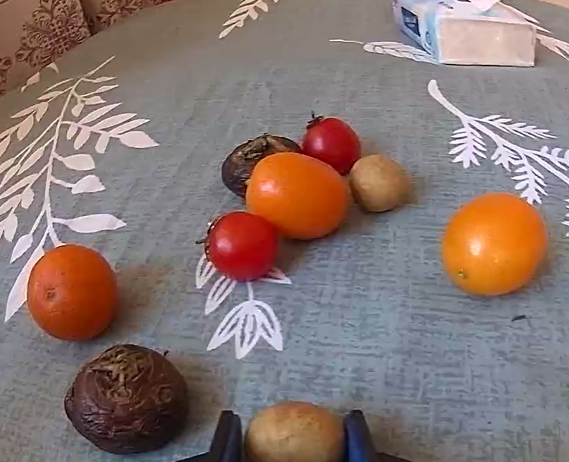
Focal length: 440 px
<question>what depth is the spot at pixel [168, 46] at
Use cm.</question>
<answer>43.1 centimeters.</answer>
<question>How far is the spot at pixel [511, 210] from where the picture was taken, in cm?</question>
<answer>14.4 centimeters.</answer>
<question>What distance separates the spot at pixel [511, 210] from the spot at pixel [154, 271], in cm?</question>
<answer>14.7 centimeters.</answer>
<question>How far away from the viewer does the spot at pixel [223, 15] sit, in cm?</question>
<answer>48.2 centimeters.</answer>
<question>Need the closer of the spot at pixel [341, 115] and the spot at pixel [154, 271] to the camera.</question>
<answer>The spot at pixel [154, 271].</answer>
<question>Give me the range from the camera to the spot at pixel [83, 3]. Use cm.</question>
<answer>58.9 centimeters.</answer>
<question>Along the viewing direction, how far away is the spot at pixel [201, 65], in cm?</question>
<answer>36.8 centimeters.</answer>
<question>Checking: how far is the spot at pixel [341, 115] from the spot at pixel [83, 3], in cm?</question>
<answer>57.5 centimeters.</answer>
